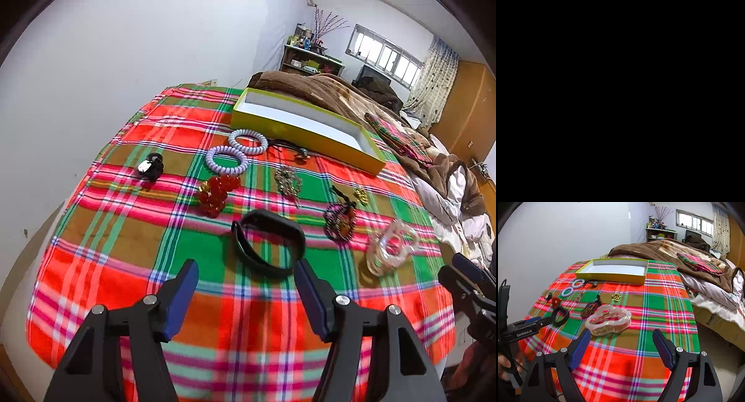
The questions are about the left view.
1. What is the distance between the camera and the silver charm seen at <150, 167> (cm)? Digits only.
18.2
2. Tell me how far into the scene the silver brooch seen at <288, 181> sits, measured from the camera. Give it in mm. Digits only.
220
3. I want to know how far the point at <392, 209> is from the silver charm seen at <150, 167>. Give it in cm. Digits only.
33.8
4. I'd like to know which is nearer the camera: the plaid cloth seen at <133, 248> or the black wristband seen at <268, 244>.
plaid cloth
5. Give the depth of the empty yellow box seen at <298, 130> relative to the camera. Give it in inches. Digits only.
9.8
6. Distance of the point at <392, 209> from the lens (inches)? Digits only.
9.3
